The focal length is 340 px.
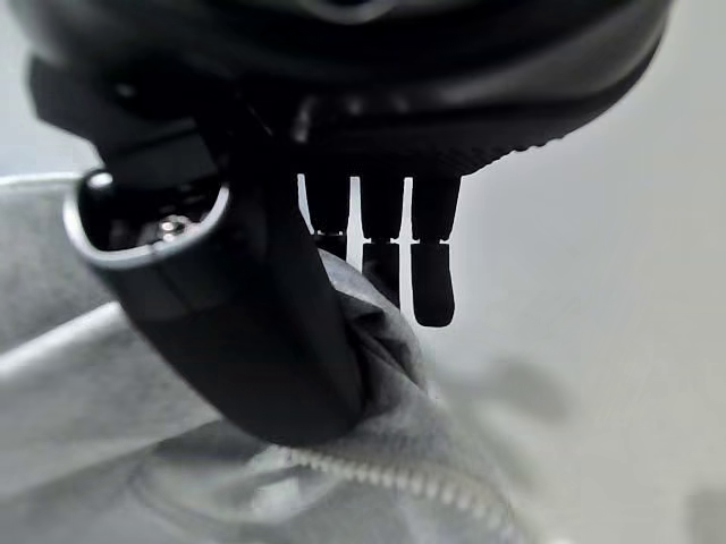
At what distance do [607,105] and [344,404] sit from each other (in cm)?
8.2

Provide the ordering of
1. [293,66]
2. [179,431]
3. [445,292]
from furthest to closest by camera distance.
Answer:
1. [445,292]
2. [179,431]
3. [293,66]

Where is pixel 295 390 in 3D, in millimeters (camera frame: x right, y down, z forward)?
(-14, 23, 73)

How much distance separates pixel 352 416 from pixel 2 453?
7.7 centimetres

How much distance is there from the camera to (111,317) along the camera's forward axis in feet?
0.264

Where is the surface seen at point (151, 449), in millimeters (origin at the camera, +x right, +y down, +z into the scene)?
(-70, 55, 115)

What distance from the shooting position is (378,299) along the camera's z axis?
0.100 meters

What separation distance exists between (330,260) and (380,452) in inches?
2.30

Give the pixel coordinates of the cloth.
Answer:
(386, 442)

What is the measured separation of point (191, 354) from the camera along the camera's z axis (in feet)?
0.206

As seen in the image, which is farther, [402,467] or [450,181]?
[450,181]

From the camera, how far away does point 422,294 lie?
14.7 cm

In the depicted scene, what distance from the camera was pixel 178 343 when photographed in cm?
6.1

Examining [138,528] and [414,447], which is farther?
[138,528]

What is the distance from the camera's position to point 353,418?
86 millimetres

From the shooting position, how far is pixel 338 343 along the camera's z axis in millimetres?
79

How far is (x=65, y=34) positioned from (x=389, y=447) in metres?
0.097

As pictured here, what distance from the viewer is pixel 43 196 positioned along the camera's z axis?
0.105m
